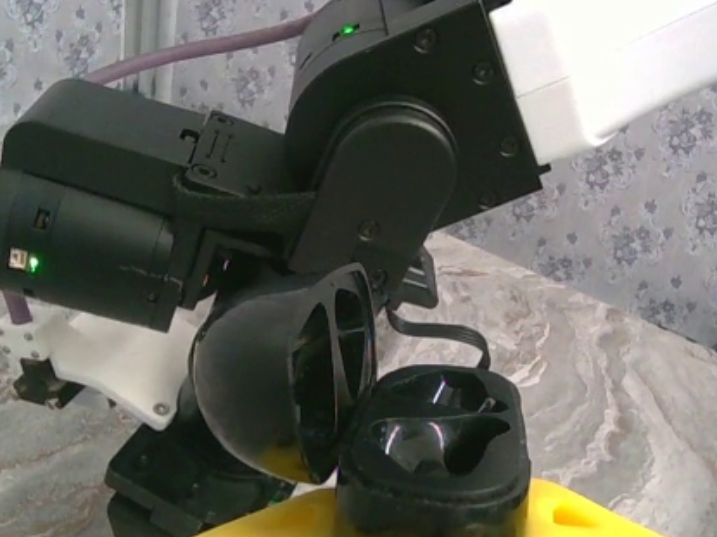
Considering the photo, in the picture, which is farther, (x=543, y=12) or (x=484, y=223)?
(x=484, y=223)

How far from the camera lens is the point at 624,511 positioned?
0.430 meters

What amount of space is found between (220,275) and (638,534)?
0.183m

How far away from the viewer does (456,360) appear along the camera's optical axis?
0.522 metres

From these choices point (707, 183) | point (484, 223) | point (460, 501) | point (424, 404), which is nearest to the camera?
point (460, 501)

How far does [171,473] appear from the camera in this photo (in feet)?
0.877

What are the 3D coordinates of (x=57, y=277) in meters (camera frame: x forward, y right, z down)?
(0.212, -0.090, 0.003)

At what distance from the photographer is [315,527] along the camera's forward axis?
7.7 centimetres

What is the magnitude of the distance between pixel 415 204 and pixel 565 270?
1.915ft

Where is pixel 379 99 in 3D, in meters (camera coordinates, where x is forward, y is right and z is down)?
(0.176, 0.006, -0.044)

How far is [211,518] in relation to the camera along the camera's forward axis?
26.1cm

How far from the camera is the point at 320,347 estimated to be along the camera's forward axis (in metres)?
0.080

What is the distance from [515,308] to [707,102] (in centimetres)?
25.9

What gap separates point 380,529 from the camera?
0.064 meters

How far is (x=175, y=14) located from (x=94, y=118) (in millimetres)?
655

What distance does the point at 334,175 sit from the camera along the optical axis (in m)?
0.178

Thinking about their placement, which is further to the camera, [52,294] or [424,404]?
[52,294]

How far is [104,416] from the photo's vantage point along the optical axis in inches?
16.20

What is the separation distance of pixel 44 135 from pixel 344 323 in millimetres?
144

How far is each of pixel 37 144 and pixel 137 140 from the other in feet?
0.088

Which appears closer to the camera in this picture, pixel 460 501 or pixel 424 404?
pixel 460 501

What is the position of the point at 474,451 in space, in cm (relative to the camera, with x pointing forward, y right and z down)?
(7.9, 1.4, 2.2)

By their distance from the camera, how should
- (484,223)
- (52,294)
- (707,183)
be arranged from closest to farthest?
(52,294) → (707,183) → (484,223)
